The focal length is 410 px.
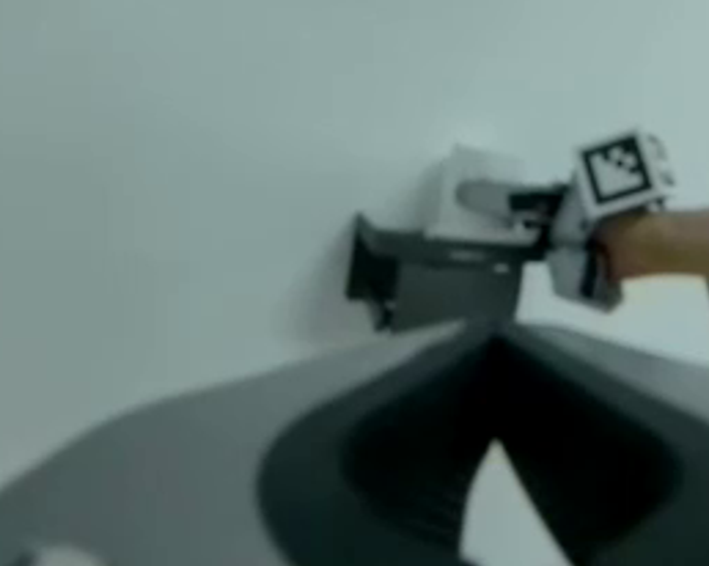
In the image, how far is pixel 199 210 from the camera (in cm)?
41.5

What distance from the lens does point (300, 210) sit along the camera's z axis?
0.433m

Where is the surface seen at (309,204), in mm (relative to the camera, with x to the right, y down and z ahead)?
(-47, -77, 433)

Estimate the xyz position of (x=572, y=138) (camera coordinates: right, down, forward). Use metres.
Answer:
(0.282, -0.176, 0.468)

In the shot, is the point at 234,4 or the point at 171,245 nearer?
the point at 234,4

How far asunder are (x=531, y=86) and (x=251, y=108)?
12.99 inches

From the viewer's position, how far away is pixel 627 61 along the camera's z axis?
44.8 cm

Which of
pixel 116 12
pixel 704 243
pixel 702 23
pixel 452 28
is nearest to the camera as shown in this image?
pixel 704 243

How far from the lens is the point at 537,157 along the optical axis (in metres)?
0.467

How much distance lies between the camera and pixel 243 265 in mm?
440

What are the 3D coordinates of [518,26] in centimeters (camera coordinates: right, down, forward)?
(18.8, -30.5, 40.6)

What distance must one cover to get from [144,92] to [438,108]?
0.301 meters

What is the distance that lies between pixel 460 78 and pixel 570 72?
0.168 meters

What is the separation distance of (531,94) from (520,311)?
284 millimetres

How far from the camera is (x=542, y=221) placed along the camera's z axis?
0.346 meters

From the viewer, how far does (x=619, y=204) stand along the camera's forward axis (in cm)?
28.4

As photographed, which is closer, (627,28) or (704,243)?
(704,243)

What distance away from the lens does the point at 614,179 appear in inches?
11.23

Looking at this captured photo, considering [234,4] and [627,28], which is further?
[627,28]

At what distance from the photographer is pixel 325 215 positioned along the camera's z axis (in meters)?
0.439

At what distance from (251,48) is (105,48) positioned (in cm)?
14.1

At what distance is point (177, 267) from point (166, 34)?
222mm

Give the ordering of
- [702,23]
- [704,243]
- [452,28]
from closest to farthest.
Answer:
[704,243] → [452,28] → [702,23]
